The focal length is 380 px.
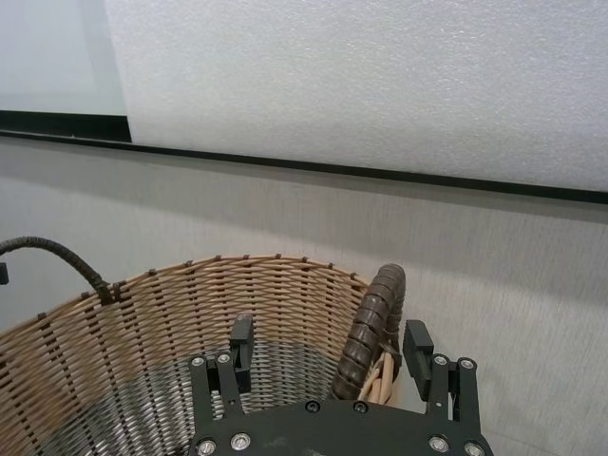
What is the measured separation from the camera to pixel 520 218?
40.8 cm

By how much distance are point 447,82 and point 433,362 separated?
0.326 m

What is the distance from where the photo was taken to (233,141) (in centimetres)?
54.6

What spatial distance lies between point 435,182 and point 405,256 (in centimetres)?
11.7

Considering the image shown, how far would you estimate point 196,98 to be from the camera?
553 mm

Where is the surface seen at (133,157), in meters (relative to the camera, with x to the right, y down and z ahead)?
(-0.320, -0.137, 0.699)

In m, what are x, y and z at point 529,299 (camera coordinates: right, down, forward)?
(0.263, 0.081, 0.434)

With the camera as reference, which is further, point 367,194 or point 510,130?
point 367,194

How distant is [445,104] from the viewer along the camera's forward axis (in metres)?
0.389

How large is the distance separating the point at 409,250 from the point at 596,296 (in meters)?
0.202

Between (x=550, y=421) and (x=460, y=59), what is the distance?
45.6 cm

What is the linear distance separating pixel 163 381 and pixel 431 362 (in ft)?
1.348

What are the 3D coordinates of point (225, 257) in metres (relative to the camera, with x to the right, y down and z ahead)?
(-0.098, 0.035, 0.469)

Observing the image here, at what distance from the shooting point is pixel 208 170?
24.22 inches

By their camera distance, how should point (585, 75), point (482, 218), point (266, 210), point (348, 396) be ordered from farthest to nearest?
point (266, 210) > point (482, 218) > point (585, 75) > point (348, 396)

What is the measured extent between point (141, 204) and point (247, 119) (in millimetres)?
342

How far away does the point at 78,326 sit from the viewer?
0.386 m

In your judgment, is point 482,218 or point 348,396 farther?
point 482,218

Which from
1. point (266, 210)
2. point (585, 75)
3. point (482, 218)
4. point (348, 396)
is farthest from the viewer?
point (266, 210)

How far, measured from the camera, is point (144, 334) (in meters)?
0.440

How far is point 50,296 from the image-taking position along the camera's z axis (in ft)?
3.614

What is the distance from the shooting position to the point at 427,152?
41.5 cm

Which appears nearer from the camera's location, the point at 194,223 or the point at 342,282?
the point at 342,282
